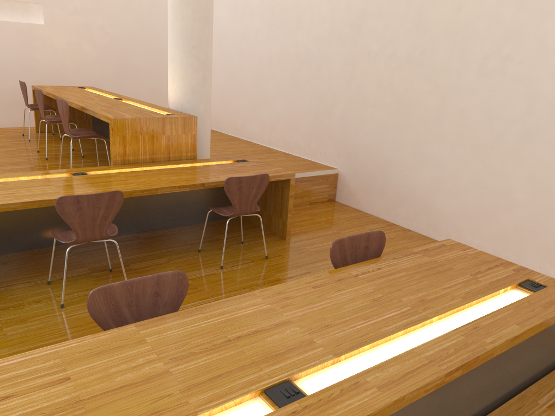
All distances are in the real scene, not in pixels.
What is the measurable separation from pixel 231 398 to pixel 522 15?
3.60 meters

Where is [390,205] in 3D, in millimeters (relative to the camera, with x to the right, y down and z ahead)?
(1149, -25, 4887)

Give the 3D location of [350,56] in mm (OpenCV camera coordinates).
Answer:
(770, -1600, 5077)

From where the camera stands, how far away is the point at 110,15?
699 cm

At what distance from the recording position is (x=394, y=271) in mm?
2237

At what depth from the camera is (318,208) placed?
518 cm

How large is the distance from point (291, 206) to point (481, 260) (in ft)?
6.41

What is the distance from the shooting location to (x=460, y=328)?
1782 mm

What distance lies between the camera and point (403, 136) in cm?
465

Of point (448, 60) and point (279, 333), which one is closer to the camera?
point (279, 333)

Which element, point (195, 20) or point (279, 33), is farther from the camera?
point (279, 33)

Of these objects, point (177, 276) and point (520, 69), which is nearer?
point (177, 276)

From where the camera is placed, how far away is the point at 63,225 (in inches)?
148

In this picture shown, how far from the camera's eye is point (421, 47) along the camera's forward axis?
436cm

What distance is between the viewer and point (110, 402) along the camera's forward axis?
1.29 metres

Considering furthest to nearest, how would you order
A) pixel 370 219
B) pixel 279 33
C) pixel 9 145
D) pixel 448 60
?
pixel 279 33, pixel 9 145, pixel 370 219, pixel 448 60

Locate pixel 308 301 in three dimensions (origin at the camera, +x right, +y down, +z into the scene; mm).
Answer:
(124, 371, 1906)

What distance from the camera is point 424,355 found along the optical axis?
5.25ft

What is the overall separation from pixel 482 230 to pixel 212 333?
10.4 feet

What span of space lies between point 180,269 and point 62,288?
2.61 ft

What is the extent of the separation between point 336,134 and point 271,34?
5.70ft

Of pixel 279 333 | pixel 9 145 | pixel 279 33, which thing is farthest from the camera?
pixel 279 33

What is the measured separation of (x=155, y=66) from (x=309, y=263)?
5137mm
